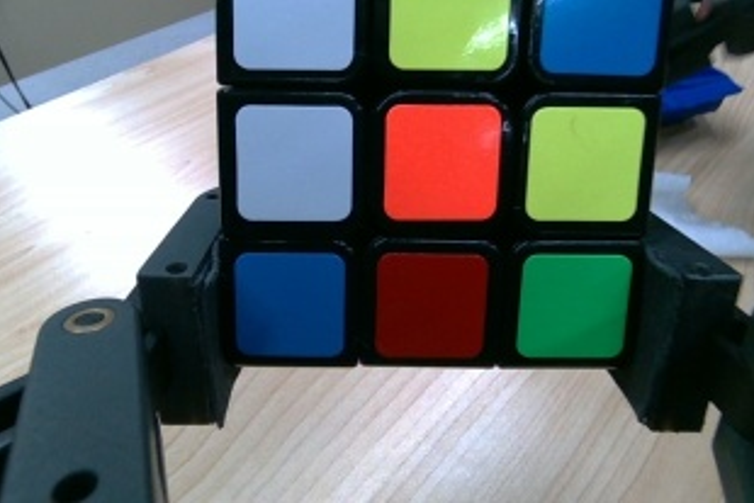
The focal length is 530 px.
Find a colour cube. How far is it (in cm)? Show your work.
Pixel: (443, 54)
Edges: (220, 143), (653, 143)
Apparent size = 653 - 220 = 433 px
Actual size ≈ 6.2 cm
Depth = focal length × actual size / apparent size = 530 × 6.2 / 433 = 7.6 cm
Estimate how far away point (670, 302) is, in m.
0.07
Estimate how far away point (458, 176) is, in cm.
7.6
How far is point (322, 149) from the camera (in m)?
0.07
